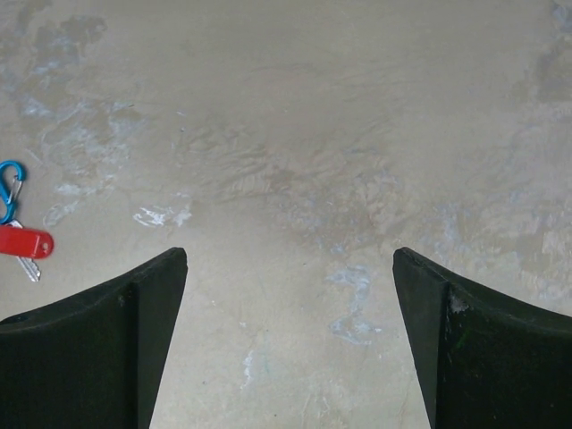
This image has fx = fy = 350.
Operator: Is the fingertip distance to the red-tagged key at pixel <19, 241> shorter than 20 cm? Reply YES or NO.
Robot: NO.
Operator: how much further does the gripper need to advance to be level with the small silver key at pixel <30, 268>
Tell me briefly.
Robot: 6.0 cm along the approach axis.
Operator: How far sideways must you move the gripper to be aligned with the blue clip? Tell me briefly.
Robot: It comes to 22.3 cm to the left.
